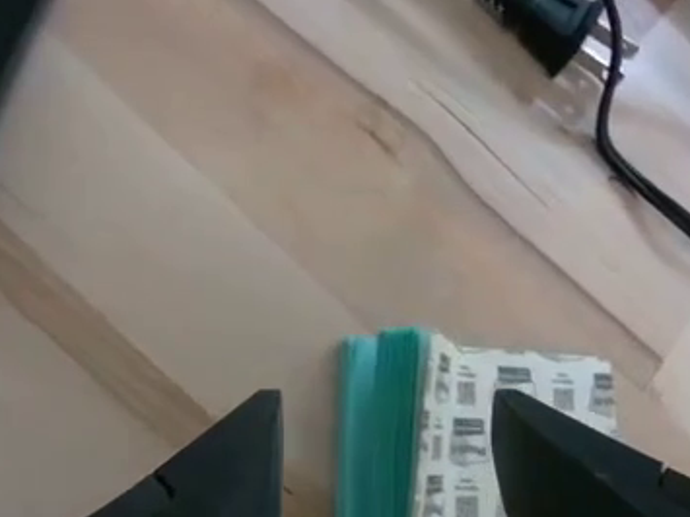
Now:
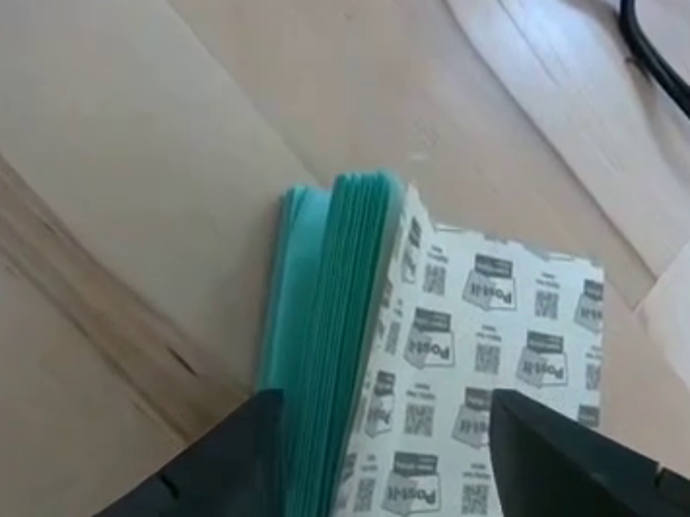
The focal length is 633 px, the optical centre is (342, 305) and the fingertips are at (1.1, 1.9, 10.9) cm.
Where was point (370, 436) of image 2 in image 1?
out of view
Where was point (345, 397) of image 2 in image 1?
[402, 502]
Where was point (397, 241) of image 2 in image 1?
[428, 380]
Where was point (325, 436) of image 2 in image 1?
out of view
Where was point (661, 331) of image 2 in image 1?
[673, 403]
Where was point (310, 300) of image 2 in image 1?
[371, 427]
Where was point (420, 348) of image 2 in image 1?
[461, 450]
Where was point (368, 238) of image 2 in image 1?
[406, 379]
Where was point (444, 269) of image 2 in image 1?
[472, 383]
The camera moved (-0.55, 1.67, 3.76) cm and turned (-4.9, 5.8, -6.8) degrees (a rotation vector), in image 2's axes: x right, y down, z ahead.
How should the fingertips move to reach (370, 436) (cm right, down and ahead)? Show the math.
Match in image 1: out of view, so can't triangulate
Estimated depth ≈ 11.4 cm
Right of the camera = (x - centre x) · depth / focal length = (370 - 342) · 11.4 / 633 = 0.5 cm
Down from the camera = (y - centre y) · depth / focal length = (436 - 305) · 11.4 / 633 = 2.4 cm
From the fingertips = (right, down, depth) - fingertips = (0.5, 2.4, 11.4) - (1.1, 1.9, 10.9) = (-0.6, 0.5, 0.5) cm
Would the fingertips close on that exact spot? yes
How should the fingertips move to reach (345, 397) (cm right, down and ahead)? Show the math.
Match in image 1: (402, 502)
Lens distortion: small
Corrected for the turn = (402, 502) rotated by (4.9, -5.8, 6.8) degrees = (317, 445)
Parallax in y = 445 - 397 = 48 px
Pixels from centre = 445 - 305 = 140 px
Depth = (focal length · move down - pixels from centre · move ahead) / parallax = (633 · 1.67 - 140 · 3.76) / 48 = (1057.11 - 526.4) / 48 = 530.71 / 48 = 11.1 cm
Right of the camera = (x - centre x) · depth / focal length = (345 - 342) · 11.1 / 633 = 0.1 cm
Down from the camera = (y - centre y) · depth / focal length = (397 - 305) · 11.1 / 633 = 1.6 cm
From the fingertips = (right, down, depth) - fingertips = (0.1, 1.6, 11.1) - (1.1, 1.9, 10.9) = (-1.0, -0.3, 0.2) cm
Would the fingertips close on that exact spot? yes
